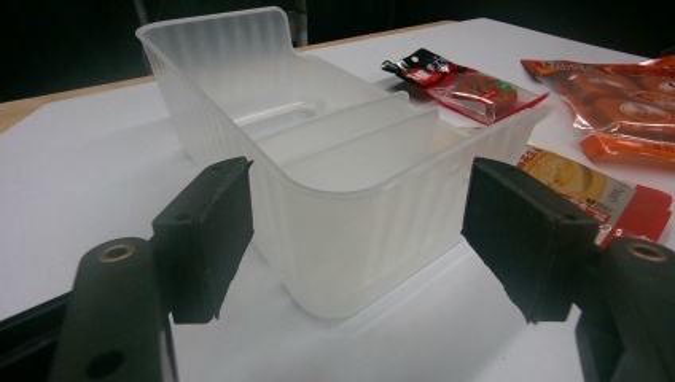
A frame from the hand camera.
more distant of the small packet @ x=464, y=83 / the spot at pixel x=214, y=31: The small packet @ x=464, y=83.
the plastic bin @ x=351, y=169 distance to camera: 199mm.
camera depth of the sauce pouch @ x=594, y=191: 234mm.
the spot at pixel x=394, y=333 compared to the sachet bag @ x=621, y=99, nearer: The spot at pixel x=394, y=333.
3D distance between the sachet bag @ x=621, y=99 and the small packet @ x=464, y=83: 146mm.
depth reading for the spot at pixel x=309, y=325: 169mm.
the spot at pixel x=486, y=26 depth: 623mm.
